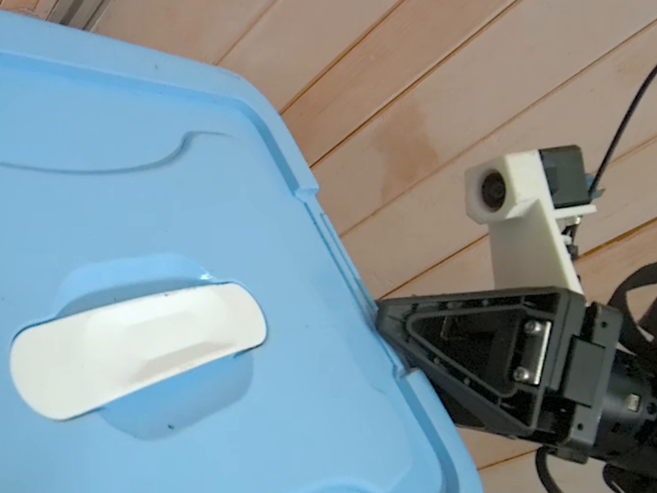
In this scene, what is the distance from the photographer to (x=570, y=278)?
0.349 m

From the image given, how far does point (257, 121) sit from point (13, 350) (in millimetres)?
206

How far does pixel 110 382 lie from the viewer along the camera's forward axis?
5.71 inches

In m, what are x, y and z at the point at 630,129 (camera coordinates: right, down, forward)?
(0.202, -0.074, 0.548)

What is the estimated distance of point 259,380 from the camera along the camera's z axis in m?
0.205

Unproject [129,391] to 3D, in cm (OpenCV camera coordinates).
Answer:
(-5.2, 3.7, 14.9)

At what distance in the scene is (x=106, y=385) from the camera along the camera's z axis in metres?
0.143

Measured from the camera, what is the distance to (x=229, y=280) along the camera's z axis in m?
0.219

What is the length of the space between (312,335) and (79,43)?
0.464 ft

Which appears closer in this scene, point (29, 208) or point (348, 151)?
point (29, 208)

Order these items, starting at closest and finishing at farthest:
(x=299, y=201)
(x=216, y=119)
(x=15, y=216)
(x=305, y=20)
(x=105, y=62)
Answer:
1. (x=15, y=216)
2. (x=105, y=62)
3. (x=216, y=119)
4. (x=299, y=201)
5. (x=305, y=20)

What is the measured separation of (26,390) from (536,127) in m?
0.496

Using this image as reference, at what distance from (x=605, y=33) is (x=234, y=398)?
44.0cm

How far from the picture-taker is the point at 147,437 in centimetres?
14.9

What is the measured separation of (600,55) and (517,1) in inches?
2.67

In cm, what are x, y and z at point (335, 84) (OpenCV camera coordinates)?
(-0.2, -13.1, 56.9)

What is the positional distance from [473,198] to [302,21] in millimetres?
252

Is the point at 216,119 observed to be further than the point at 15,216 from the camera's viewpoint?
Yes

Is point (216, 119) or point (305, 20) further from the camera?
point (305, 20)

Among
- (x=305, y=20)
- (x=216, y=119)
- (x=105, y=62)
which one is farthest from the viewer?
(x=305, y=20)

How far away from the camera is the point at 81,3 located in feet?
1.819

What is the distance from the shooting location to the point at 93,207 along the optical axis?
0.579 ft

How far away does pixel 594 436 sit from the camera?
0.318m
